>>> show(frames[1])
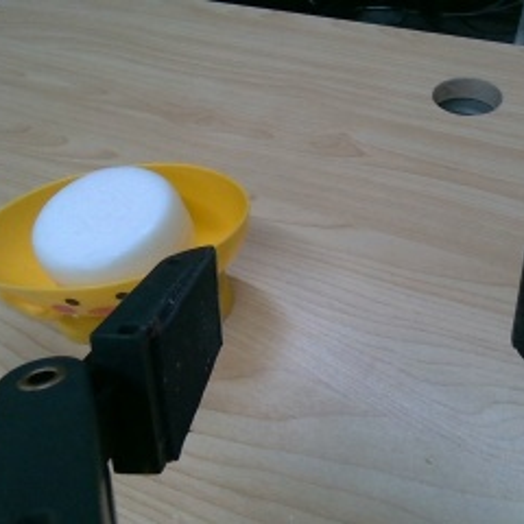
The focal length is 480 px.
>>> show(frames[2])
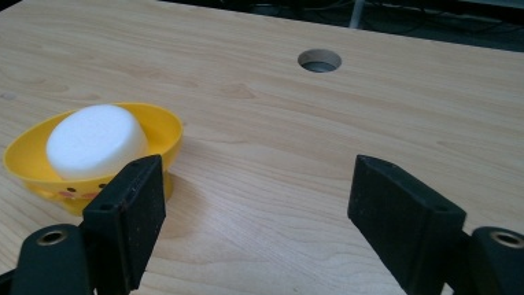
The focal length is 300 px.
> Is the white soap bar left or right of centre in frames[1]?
left
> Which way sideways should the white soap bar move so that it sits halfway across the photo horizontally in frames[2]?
right
